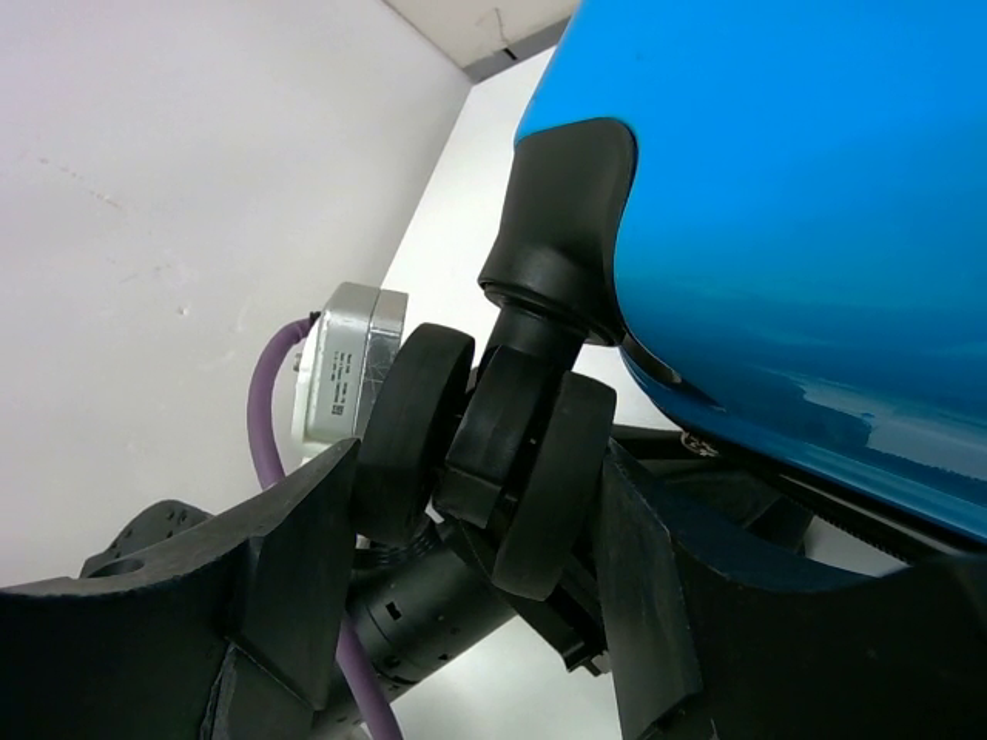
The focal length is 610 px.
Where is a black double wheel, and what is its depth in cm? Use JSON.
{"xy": [574, 480], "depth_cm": 13.0}
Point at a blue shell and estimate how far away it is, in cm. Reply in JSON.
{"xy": [802, 202], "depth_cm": 9.6}
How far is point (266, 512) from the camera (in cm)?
9.7
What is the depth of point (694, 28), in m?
0.115
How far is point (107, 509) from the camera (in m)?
0.657
